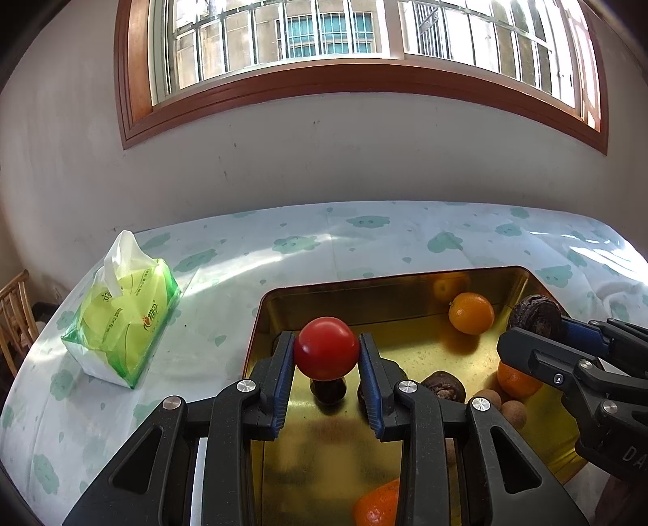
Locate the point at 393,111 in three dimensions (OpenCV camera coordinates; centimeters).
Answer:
(14.3, -34.5, 43.4)

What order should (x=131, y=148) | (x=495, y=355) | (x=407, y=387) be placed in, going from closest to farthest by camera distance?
(x=407, y=387) < (x=495, y=355) < (x=131, y=148)

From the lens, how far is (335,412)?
14.8cm

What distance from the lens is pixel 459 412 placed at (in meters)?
0.066

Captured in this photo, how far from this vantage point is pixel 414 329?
20.0 centimetres

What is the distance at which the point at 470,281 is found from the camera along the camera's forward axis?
0.186 metres

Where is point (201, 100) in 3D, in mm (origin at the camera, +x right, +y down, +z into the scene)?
(-288, -403, 418)

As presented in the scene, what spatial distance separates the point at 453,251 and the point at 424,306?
138 millimetres

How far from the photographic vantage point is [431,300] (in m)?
0.196

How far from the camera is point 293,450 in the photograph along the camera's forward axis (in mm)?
127

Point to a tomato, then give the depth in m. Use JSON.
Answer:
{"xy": [326, 347], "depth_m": 0.104}

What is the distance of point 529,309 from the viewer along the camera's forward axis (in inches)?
3.64

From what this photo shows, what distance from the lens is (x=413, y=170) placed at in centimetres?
50.4

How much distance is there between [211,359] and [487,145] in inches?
26.08

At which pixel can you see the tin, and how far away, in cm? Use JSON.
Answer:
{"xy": [280, 301], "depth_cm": 18.3}

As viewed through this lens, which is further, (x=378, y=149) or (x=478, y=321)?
(x=378, y=149)

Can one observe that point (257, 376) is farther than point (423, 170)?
No

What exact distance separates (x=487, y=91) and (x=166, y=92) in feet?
2.892

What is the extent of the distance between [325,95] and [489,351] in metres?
0.527
